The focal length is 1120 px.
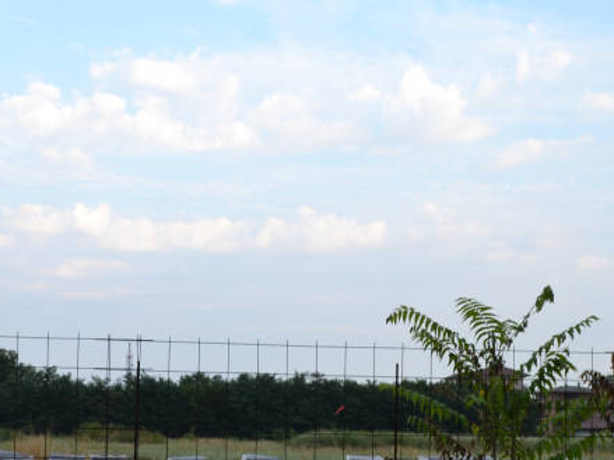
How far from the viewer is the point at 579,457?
8926 mm

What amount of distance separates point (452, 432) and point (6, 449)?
1779 centimetres

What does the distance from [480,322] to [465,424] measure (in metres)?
0.84

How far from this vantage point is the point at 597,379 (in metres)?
9.36

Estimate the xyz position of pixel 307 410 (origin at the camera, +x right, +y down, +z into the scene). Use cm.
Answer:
(0, 207, 1271)

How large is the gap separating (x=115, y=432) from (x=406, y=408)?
14701 millimetres

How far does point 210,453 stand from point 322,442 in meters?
8.92

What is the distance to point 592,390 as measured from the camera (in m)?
9.46

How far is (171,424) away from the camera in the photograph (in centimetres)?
1391

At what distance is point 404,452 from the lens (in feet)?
114

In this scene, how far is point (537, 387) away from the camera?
29.7ft

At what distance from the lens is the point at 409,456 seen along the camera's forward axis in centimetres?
3413

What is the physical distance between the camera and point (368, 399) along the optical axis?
12.4 m

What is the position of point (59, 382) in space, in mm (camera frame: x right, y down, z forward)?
(-2918, 1800, 12971)

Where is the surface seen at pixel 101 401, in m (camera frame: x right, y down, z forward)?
(-2.48, 2.08, 13.27)

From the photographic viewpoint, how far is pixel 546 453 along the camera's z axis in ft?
31.2

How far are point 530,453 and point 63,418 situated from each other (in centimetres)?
672

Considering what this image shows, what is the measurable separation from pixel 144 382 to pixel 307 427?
6.57 ft
